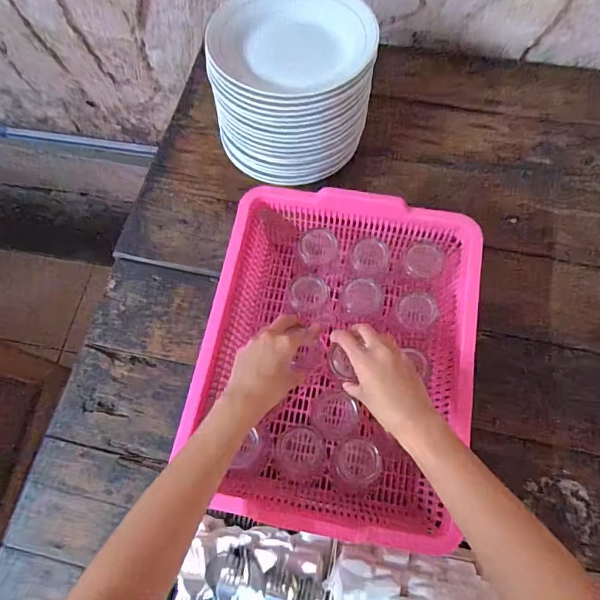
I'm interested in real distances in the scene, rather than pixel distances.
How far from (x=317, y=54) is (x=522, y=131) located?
38.7 cm

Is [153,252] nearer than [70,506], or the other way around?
[70,506]

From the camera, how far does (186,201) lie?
753 millimetres

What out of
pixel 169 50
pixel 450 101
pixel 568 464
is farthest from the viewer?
pixel 169 50

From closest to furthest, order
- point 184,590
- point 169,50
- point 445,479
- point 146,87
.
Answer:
point 445,479 → point 184,590 → point 169,50 → point 146,87

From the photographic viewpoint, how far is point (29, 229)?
1782 millimetres

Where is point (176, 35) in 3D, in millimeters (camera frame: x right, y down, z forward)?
(-296, -631, 1061)

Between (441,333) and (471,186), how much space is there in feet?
1.032

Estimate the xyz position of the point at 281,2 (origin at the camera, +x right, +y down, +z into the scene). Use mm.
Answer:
(-25, -401, 600)

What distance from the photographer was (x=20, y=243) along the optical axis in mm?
1782

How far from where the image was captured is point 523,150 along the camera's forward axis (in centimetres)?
75.2

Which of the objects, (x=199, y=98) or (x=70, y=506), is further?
(x=199, y=98)

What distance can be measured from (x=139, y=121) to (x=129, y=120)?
3.8 centimetres

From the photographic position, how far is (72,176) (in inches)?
66.67

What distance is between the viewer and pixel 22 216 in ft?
5.790

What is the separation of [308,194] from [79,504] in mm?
500

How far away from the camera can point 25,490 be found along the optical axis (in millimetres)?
583

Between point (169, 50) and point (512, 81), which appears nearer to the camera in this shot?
point (512, 81)

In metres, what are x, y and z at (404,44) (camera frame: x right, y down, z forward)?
(0.217, -0.529, 0.920)

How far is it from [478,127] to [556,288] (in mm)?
318

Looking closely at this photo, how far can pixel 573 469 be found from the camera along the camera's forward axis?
0.571m

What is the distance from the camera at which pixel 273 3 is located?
23.60 inches

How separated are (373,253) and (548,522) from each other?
15.87 inches
